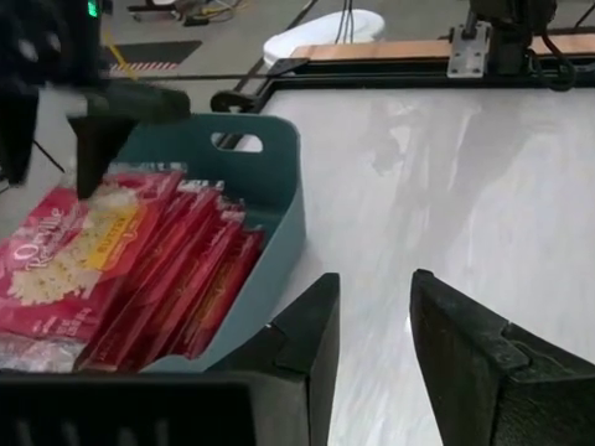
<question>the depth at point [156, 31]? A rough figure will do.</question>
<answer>380 cm.</answer>
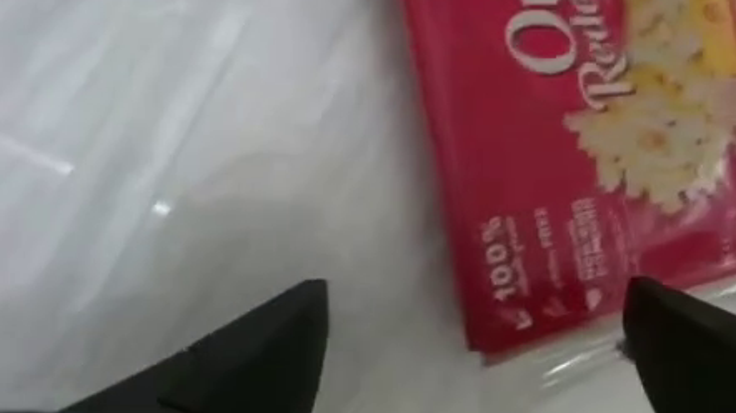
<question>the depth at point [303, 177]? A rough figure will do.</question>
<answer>12 cm.</answer>
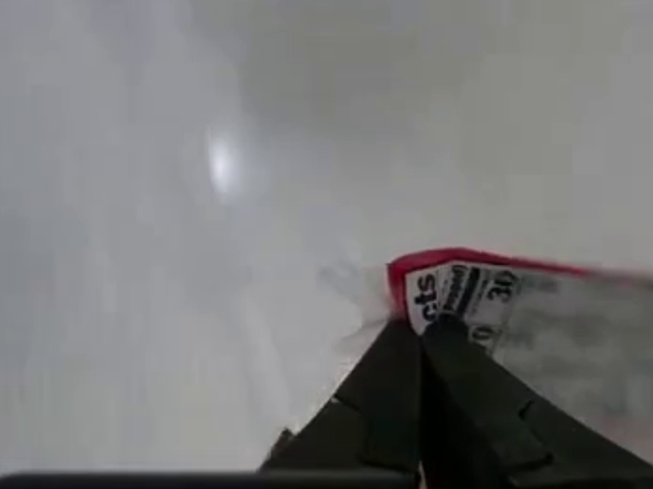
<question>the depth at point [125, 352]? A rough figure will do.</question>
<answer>28 cm.</answer>
